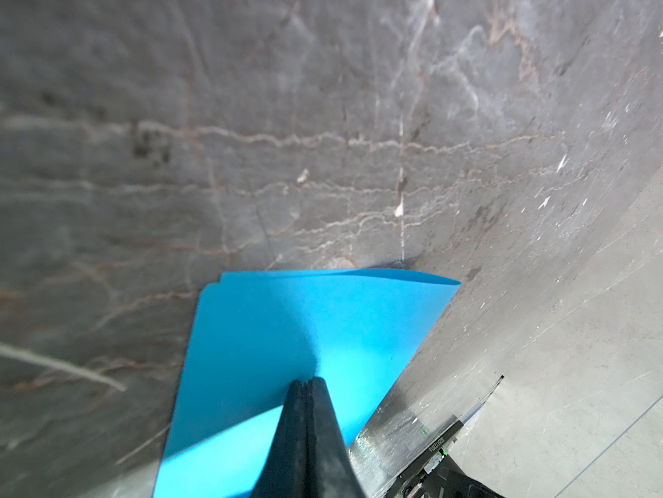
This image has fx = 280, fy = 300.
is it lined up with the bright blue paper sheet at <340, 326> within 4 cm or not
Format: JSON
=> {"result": true}
